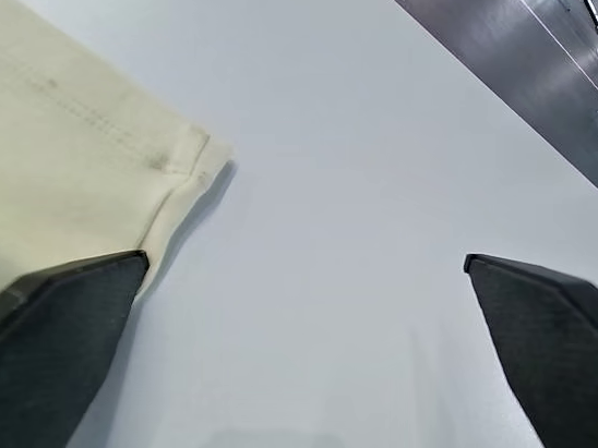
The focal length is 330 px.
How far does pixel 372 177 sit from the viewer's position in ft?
0.542

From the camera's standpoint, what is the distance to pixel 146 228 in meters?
0.101

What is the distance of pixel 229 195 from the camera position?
0.120m

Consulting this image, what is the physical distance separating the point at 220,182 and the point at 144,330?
0.055 m

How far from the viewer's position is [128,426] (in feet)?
0.253

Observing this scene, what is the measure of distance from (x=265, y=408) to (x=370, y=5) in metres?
0.263

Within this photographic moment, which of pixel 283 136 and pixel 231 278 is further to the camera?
pixel 283 136

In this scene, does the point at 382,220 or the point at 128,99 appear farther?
the point at 382,220

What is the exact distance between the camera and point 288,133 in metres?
0.148

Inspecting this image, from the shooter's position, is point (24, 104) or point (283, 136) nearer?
point (24, 104)

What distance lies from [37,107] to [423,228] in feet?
0.527

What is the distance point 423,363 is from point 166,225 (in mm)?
111

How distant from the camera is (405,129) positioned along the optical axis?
0.200m

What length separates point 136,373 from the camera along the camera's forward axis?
0.083 meters

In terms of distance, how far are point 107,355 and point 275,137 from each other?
0.100 metres

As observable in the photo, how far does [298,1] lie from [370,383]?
20.3 centimetres

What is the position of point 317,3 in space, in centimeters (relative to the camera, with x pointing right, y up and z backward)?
(1.1, 13.2, -20.6)

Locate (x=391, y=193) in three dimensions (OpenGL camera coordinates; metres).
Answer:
(0.047, 0.015, -0.167)

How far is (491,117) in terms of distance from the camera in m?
0.273

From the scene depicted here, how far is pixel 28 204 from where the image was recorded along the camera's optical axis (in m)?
0.090

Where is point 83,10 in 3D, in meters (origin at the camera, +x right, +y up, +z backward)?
(-0.076, 0.076, -0.123)
